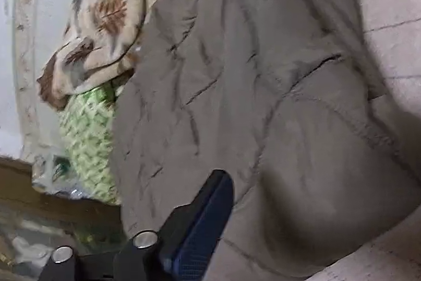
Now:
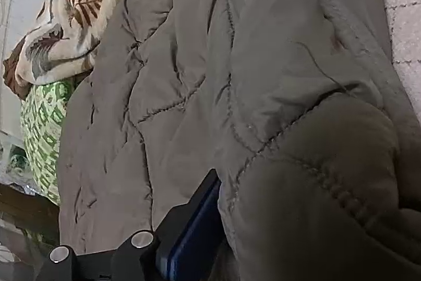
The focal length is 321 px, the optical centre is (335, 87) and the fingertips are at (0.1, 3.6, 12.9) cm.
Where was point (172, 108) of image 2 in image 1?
[209, 87]
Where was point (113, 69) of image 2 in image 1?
[160, 69]
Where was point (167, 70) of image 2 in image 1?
[199, 61]
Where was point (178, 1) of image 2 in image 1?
[201, 7]
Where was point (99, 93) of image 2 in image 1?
[148, 89]
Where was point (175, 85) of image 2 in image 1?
[206, 71]
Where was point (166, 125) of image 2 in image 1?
[206, 101]
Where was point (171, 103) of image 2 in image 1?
[207, 84]
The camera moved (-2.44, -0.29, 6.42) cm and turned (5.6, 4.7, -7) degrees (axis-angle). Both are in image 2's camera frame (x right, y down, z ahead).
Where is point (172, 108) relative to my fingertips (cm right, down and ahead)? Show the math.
Same point in image 1: (209, 87)
Lens distortion: too large to triangulate
Estimated depth ≈ 14.0 cm
Right of the camera ≈ -7.8 cm
Down from the camera ≈ 1.0 cm
Offset = (right, down, depth) − fingertips = (-7.8, 1.0, 14.0) − (0.1, 3.6, 12.9) = (-7.9, -2.6, 1.1) cm
Between the fingers? no
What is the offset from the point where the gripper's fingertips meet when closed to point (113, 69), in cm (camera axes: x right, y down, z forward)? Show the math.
Same point in image 1: (160, 69)
Lens distortion: too large to triangulate
Estimated depth ≈ 20.6 cm
Right of the camera ≈ -17.2 cm
Down from the camera ≈ -1.4 cm
Offset = (right, down, depth) − fingertips = (-17.2, -1.4, 20.6) − (0.1, 3.6, 12.9) = (-17.3, -5.0, 7.7) cm
Between the fingers? no
